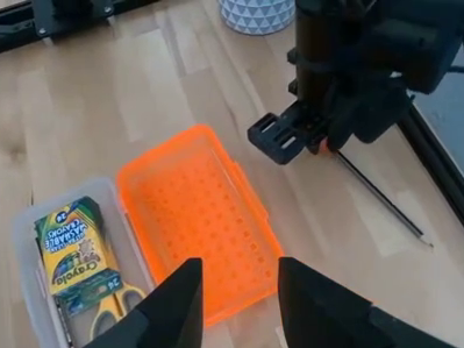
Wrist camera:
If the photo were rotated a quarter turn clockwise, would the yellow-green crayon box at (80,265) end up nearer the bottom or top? Top
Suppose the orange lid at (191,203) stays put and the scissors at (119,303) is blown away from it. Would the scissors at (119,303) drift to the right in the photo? No
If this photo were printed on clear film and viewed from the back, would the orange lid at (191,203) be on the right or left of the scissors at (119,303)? Left
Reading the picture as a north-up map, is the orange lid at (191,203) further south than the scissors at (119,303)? No
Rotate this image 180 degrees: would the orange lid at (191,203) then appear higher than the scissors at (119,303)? No
